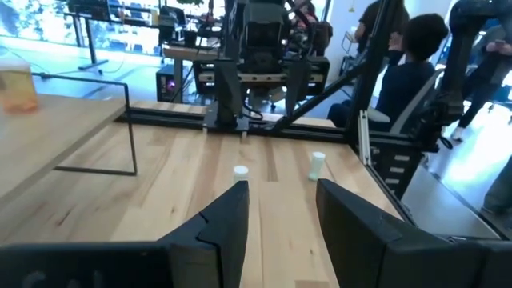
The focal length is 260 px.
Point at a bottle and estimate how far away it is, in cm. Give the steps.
Location: (18, 95)
Edge pixels: (19, 58), (19, 113)
Size in pixels = 113 − 58 = 55 px
True size ≈ 7.5 cm
Distance = focal length × true size ÷ size in pixels = 260 × 7.5 ÷ 55 = 35.5 cm
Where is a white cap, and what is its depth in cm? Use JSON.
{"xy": [318, 155], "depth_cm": 55.6}
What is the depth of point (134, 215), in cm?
41.4
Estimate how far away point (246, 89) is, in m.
0.375
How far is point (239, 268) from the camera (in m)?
0.085
